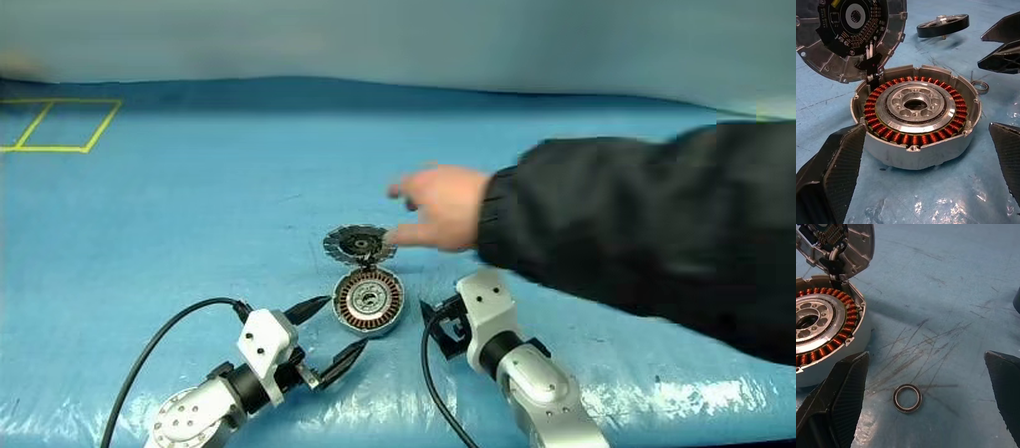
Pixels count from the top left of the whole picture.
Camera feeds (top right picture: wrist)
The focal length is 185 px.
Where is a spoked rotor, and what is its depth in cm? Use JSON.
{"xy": [943, 25], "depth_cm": 26.2}
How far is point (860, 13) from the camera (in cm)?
13.0
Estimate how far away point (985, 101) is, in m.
0.18
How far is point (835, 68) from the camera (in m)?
0.13
